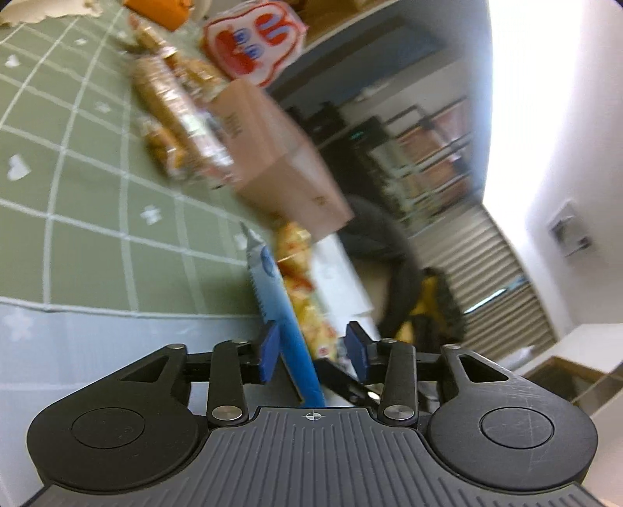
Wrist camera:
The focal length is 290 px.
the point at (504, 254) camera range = 160.2 inches
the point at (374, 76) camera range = 93.9 inches
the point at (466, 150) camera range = 130.2 inches
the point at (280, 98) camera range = 116.1 inches
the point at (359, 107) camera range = 91.7 inches
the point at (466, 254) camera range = 172.3 inches
